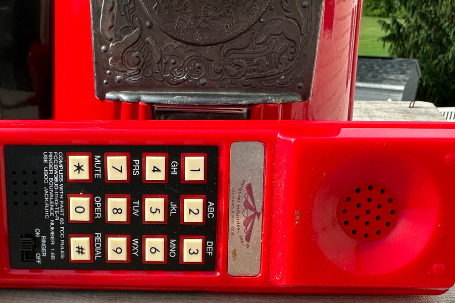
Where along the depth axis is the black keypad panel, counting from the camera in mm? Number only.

283

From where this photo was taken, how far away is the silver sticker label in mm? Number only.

278

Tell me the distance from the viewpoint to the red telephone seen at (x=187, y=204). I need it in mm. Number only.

281

